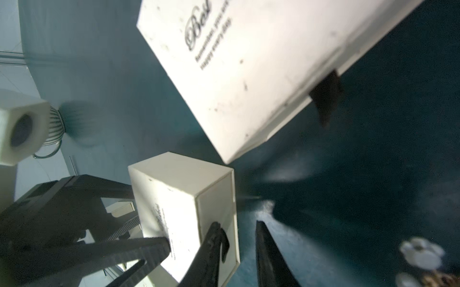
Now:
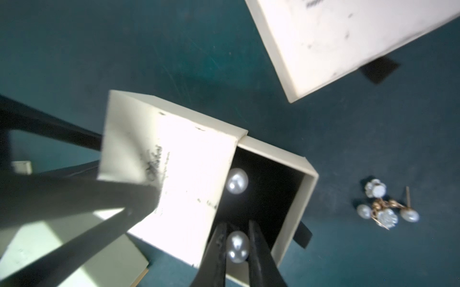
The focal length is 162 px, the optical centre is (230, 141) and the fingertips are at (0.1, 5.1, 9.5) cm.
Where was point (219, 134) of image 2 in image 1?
[181, 193]
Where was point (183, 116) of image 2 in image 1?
[161, 180]
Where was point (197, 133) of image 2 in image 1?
[169, 192]
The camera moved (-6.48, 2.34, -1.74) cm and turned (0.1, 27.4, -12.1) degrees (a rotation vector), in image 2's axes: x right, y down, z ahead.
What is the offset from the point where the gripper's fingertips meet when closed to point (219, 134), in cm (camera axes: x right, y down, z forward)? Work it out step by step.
Same point in image 1: (181, 193)
Lens distortion: small
With the camera's turn undone = (181, 193) rotated by (-0.1, -27.4, 12.1) degrees = (57, 186)
Disparity in x = 57 − 219 = -162 px
Pixels from centre = 57 − 230 = -173 px
Depth = (focal length × move right − pixels from centre × move ahead) ÷ disparity = (162 × (-6.48) − (-173) × (-1.74)) ÷ (-162) = (-1049.76 − 301.02) ÷ (-162) = -1350.78 ÷ (-162) = 8.3 cm
Right of the camera = (x − centre x) × depth ÷ focal length = (219 − 230) × 8.3 ÷ 162 = -0.6 cm
Down from the camera = (y − centre y) × depth ÷ focal length = (134 − 141) × 8.3 ÷ 162 = -0.4 cm
Offset = (right, down, depth) − fingertips = (-0.6, -0.4, 8.3) − (0.1, 5.1, 9.5) = (-0.7, -5.5, -1.2) cm
Between the fingers? no
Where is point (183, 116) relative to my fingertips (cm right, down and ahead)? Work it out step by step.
Same point in image 1: (161, 180)
Lens distortion: small
With the camera's turn undone = (161, 180) rotated by (-0.1, -27.4, 12.1) degrees = (22, 165)
Disparity in x = 22 − 183 = -161 px
Pixels from centre = 22 − 230 = -208 px
Depth = (focal length × move right − pixels from centre × move ahead) ÷ disparity = (162 × (-6.48) − (-208) × (-1.74)) ÷ (-161) = (-1049.76 − 361.92) ÷ (-161) = -1411.68 ÷ (-161) = 8.8 cm
Right of the camera = (x − centre x) × depth ÷ focal length = (183 − 230) × 8.8 ÷ 162 = -2.6 cm
Down from the camera = (y − centre y) × depth ÷ focal length = (116 − 141) × 8.8 ÷ 162 = -1.4 cm
Offset = (right, down, depth) − fingertips = (-2.6, -1.4, 8.8) − (0.1, 5.1, 9.5) = (-2.7, -6.5, -0.7) cm
Between the fingers? no
